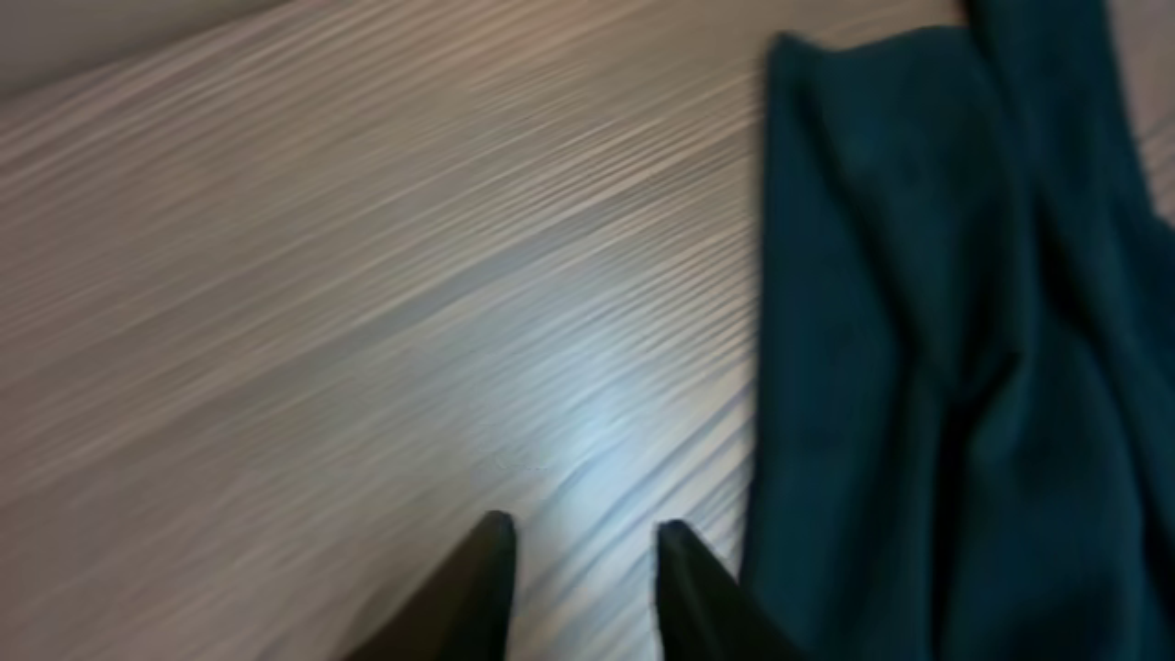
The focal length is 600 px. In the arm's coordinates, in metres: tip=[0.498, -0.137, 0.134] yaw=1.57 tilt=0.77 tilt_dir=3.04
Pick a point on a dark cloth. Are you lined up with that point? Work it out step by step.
Dark cloth: pixel (961, 516)
Where the gripper would land if lowered straight down: (548, 532)
Error right in the picture: about 0.169 m
Error up in the picture: about 0.007 m
Picture right, in the arm's axes = (cos(yaw), sin(yaw)) = (cos(1.57), sin(1.57)) = (0.001, 1.000)
Picture up, in the arm's axes = (-sin(yaw), cos(yaw)) = (-1.000, 0.001)
Move = error right * picture right + error up * picture up = 0.169 * (0.001, 1.000) + 0.007 * (-1.000, 0.001) = (-0.007, 0.169) m
Target = tip + move = (0.498, -0.137) + (-0.007, 0.169) = (0.491, 0.032) m
Distance to move = sqrt((-0.007)^2 + 0.169^2) = 0.169 m
Lined up (within 0.02 m)? 0.169 >= 0.02, so no
